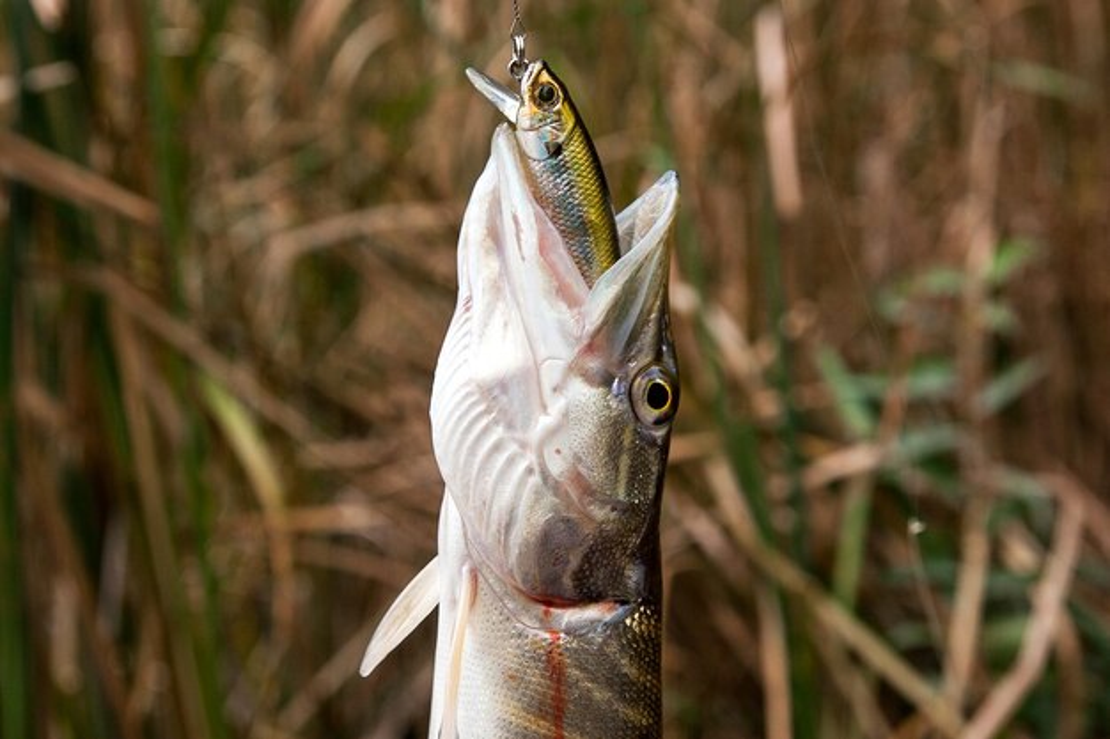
Please verify whether the lens is less than 110 cm from the fishing lure. Write 1 for yes and 0 for no. -> 1
What's the z-distance of point (467,429) from the camera (cm)? -> Approx. 58.3 cm.
From the viewpoint of this shot, is point (492,562) under 30 cm away? Write 1 for yes and 0 for no. -> 0
